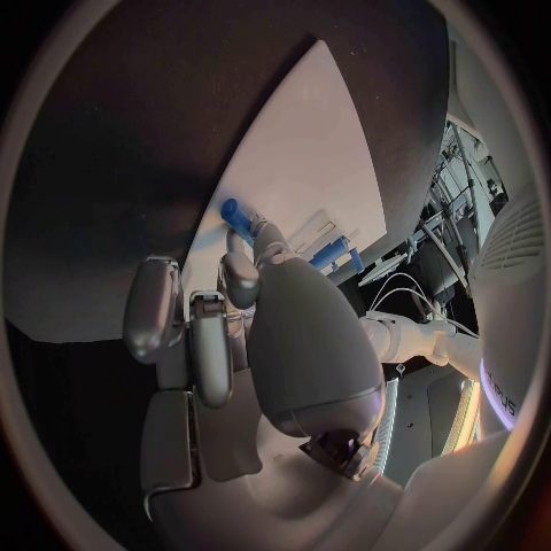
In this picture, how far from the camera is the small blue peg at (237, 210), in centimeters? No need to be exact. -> Depth: 11 cm.
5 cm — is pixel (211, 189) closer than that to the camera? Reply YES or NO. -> NO.
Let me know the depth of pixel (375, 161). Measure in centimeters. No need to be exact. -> 12 cm.
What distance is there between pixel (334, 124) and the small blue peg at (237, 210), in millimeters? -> approx 85 mm
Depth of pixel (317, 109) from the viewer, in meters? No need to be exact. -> Around 0.07 m.
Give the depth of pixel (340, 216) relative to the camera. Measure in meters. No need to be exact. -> Roughly 0.18 m from the viewpoint.
